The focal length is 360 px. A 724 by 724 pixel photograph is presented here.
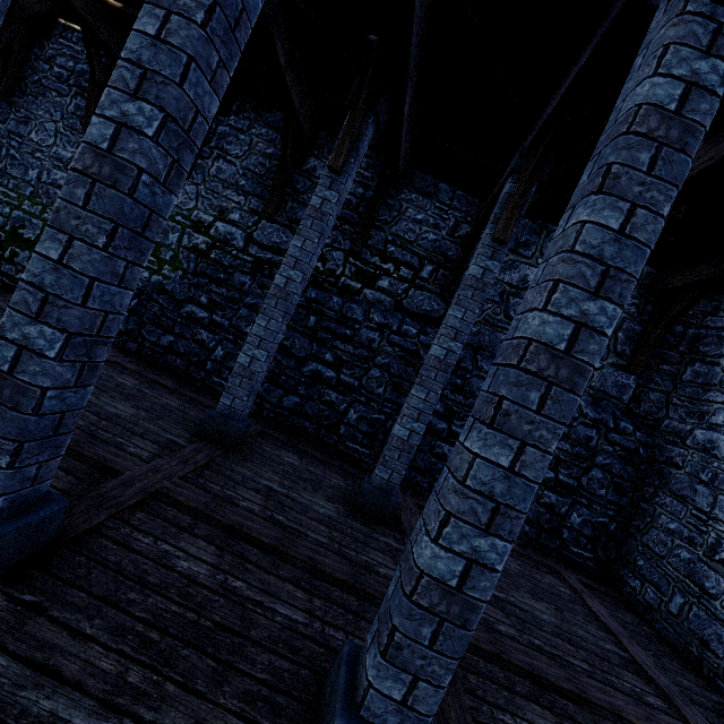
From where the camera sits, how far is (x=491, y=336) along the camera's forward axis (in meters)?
7.38

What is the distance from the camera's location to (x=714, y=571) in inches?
205

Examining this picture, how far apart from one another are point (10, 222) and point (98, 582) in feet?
31.3

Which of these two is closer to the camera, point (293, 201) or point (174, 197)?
point (174, 197)

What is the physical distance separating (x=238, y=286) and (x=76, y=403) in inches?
234

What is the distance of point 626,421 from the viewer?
23.4 ft

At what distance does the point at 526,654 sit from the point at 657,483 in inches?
202

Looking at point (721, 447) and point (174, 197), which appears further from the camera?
point (721, 447)

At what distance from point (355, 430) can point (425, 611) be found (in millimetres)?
5321

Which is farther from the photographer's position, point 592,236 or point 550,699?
point 550,699

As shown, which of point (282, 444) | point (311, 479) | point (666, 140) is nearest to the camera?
point (666, 140)

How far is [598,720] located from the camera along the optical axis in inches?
120

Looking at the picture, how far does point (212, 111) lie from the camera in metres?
2.10

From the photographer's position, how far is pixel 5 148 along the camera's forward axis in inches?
317

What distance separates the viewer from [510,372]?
5.71ft

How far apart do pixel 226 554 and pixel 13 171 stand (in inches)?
400

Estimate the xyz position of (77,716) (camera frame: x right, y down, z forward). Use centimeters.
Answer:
(-126, 157, 160)

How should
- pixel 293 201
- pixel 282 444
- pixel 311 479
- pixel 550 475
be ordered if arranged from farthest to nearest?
pixel 293 201 → pixel 550 475 → pixel 282 444 → pixel 311 479

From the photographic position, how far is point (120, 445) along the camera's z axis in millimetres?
3943

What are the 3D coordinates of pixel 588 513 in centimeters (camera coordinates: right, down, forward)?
(425, 283, 678)

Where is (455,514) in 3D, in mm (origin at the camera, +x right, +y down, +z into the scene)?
(444, 724, 1723)

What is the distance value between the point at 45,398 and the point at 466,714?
130 inches

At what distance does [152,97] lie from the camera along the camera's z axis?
1.81 metres
